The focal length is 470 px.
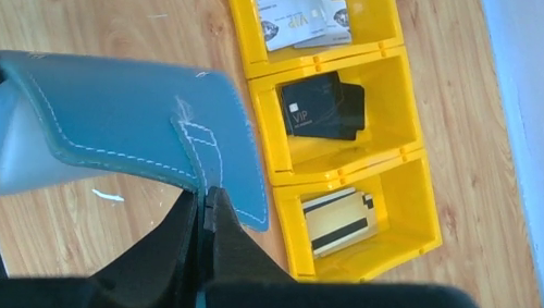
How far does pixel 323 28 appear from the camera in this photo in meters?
0.571

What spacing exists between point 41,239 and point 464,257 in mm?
571

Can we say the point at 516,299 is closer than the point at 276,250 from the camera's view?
No

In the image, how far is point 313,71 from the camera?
48.4cm

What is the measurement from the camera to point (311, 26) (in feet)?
1.845

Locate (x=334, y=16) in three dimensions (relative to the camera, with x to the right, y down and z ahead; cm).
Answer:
(7.7, -17.0, 58.2)

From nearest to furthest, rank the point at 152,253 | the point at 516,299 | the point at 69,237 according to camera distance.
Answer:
the point at 152,253 → the point at 69,237 → the point at 516,299

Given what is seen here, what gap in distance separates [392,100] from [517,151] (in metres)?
0.303

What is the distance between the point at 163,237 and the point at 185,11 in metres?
0.442

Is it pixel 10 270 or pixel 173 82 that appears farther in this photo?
pixel 10 270

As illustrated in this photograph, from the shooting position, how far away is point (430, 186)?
566mm

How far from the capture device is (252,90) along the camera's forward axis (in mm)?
504

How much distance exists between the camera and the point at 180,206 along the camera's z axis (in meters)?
0.120

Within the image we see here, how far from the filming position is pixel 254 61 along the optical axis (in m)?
0.499

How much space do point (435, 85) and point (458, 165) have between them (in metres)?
0.122

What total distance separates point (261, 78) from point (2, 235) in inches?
11.75

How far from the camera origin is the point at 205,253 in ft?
0.294

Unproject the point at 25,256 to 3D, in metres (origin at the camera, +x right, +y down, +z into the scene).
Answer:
(-0.236, 0.098, 0.430)

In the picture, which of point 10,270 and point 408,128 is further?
point 408,128

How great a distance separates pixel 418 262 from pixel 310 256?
212mm

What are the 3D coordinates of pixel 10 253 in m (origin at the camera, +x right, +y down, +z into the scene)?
(-0.247, 0.094, 0.423)

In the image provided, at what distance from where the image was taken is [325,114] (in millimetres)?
573

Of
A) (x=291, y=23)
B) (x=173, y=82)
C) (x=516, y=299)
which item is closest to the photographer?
(x=173, y=82)
